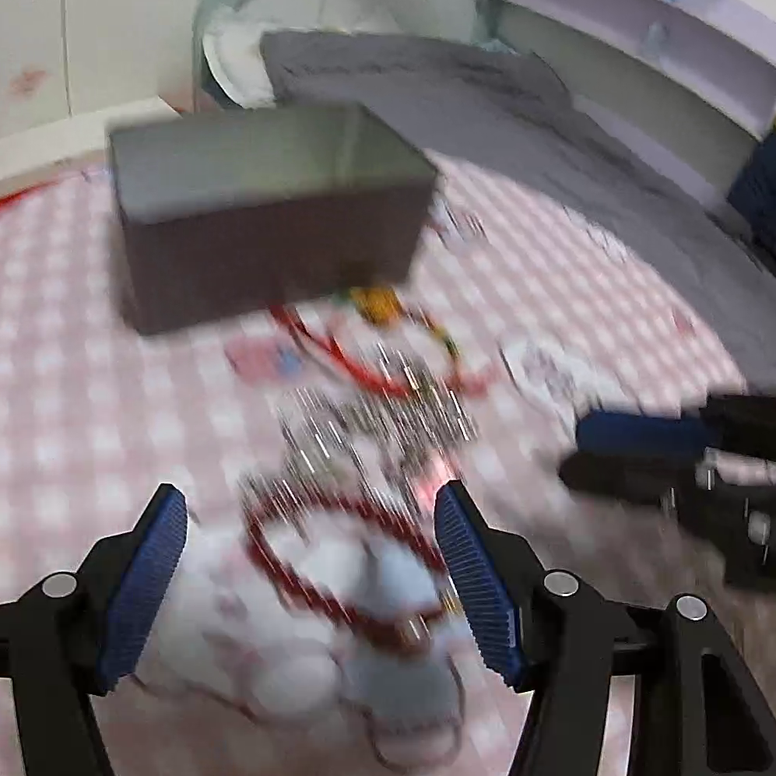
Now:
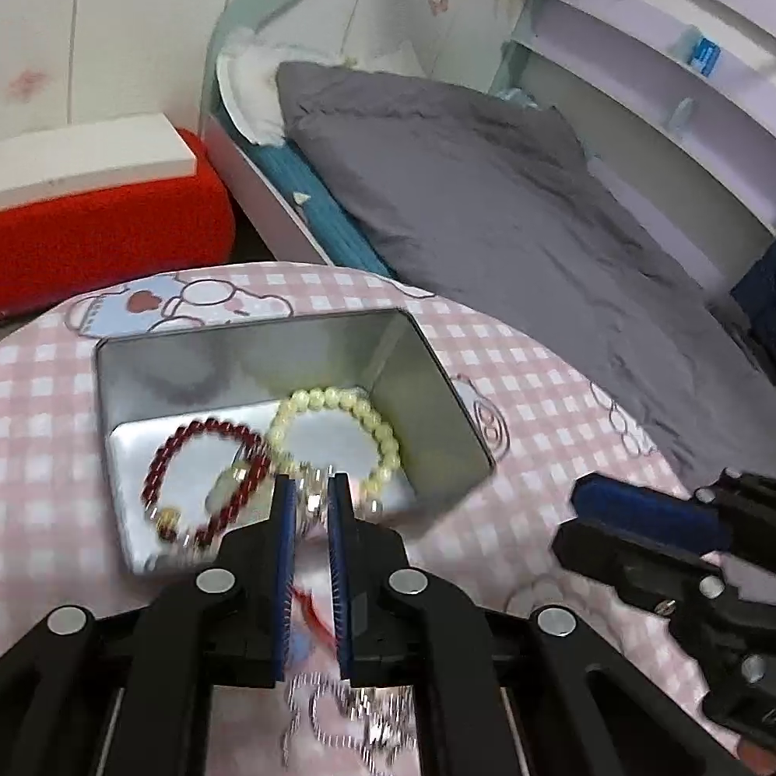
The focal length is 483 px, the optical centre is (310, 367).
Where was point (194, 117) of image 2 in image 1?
[188, 96]
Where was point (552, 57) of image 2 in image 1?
[523, 3]
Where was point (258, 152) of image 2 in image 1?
[252, 115]
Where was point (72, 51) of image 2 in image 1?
[66, 47]
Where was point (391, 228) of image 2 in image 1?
hidden
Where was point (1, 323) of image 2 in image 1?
hidden
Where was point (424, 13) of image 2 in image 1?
out of view
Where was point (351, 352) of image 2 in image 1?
[321, 147]
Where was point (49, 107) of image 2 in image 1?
[49, 101]
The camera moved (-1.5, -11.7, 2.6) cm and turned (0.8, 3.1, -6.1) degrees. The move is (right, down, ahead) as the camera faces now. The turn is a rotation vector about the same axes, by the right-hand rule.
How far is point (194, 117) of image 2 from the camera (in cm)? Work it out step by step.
Same point in image 1: (188, 96)
Lens distortion: too large to triangulate
Depth by eye ≈ 121.6 cm
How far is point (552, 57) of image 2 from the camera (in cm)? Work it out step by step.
Same point in image 1: (523, 3)
Lens distortion: too large to triangulate
Depth by eye ≈ 129.8 cm
